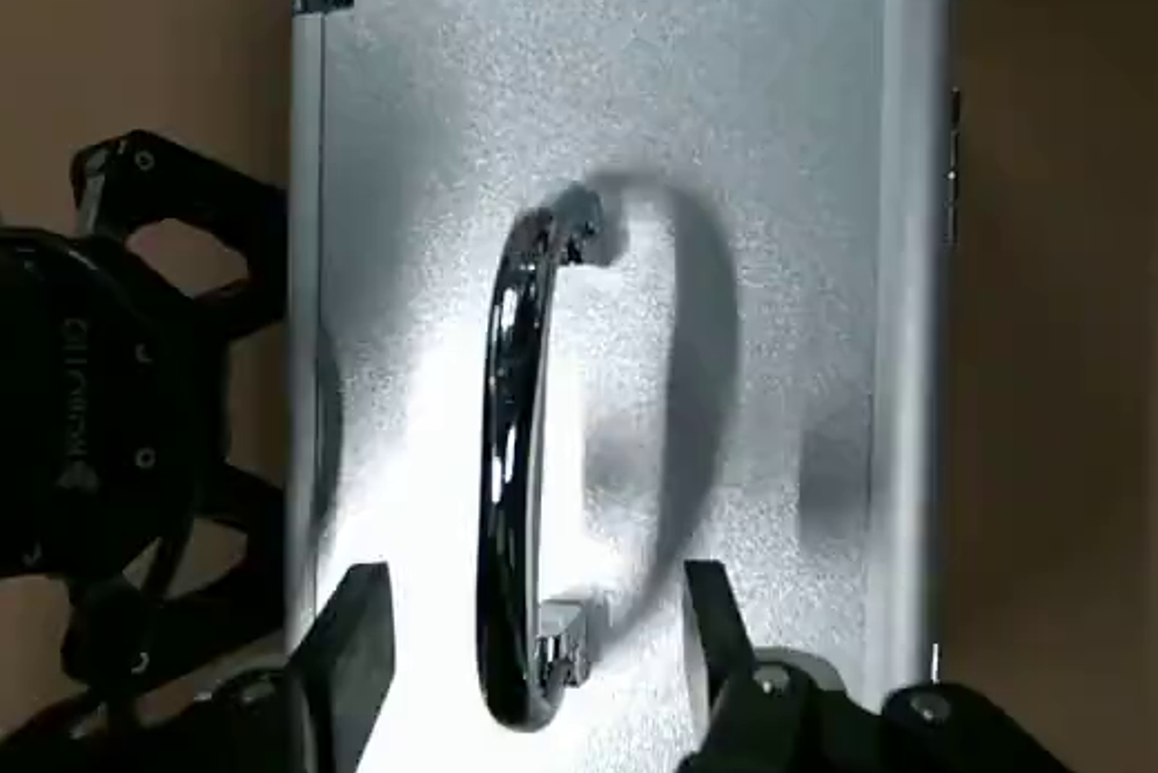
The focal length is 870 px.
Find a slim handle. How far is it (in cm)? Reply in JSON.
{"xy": [524, 466], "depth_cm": 14.8}
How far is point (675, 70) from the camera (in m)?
0.18
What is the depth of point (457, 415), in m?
0.20
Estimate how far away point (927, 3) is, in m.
0.17
